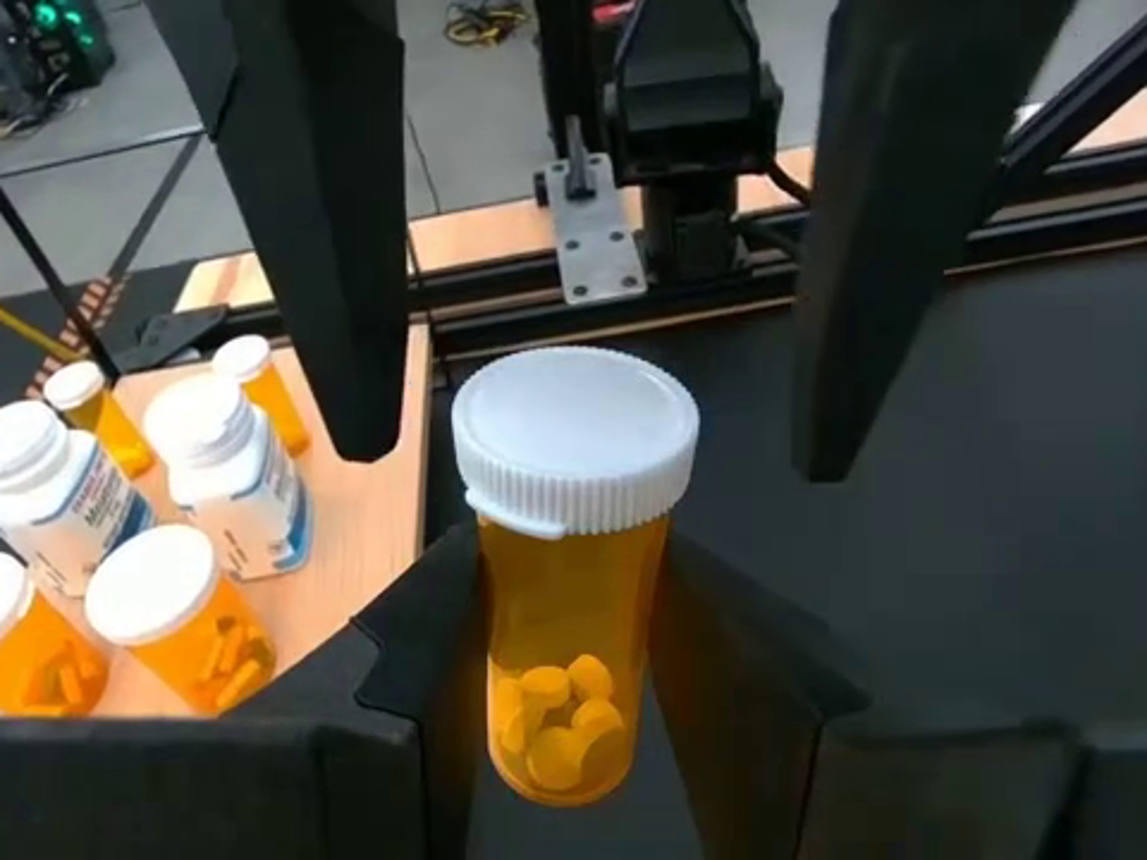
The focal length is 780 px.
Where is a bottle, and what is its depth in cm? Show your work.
Position in the image: (63, 510)
Edge pixels: (1, 536), (97, 440)
Size in the image = √((97 − 1)² + (536 − 440)²) = 136 px
Physical size ≈ 5.3 cm
Distance = focal length × physical size ÷ size in the image = 780 × 5.3 ÷ 136 = 30.4 cm
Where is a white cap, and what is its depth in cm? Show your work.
Position in the image: (572, 416)
Edge pixels: (456, 455), (695, 425)
Size in the image = √((695 − 456)² + (455 − 425)²) = 241 px
Physical size ≈ 2.4 cm
Distance = focal length × physical size ÷ size in the image = 780 × 2.4 ÷ 241 = 7.8 cm
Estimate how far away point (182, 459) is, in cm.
29.2
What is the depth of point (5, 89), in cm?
350.2
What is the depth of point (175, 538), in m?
0.272
